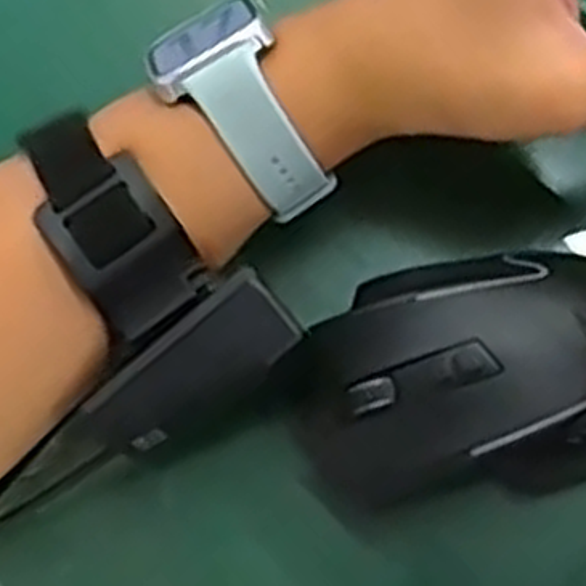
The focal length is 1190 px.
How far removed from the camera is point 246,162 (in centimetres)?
36.7

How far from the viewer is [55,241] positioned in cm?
35.8

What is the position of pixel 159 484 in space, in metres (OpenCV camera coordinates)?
(-0.045, 0.065, 0.411)

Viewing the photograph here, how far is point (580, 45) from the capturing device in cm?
34.0

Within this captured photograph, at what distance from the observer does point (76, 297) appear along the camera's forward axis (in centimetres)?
36.2

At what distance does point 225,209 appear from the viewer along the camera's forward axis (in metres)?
0.37

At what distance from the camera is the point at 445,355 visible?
1.179 ft

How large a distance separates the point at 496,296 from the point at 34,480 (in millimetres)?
166

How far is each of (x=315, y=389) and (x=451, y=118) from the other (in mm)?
94

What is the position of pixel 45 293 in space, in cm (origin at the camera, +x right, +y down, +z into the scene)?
(-7.3, 0.0, 35.9)

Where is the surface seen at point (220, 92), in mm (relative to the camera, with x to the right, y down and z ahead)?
(-22, -61, 359)

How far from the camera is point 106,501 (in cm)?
41.0

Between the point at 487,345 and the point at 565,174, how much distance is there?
11.4 cm

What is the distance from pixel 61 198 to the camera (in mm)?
361

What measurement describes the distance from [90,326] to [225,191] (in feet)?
0.19

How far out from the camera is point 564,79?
0.34 meters

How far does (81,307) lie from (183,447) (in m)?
0.07

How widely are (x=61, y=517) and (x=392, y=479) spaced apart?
118mm
